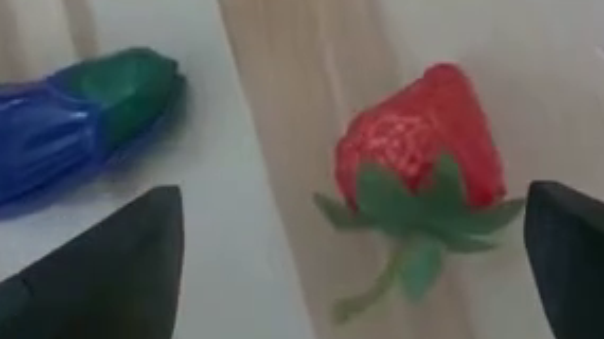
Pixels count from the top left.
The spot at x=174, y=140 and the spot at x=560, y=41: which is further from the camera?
spot at x=174, y=140

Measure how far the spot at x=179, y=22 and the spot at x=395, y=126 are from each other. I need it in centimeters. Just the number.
7.1

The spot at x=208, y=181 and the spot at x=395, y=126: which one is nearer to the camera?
spot at x=395, y=126

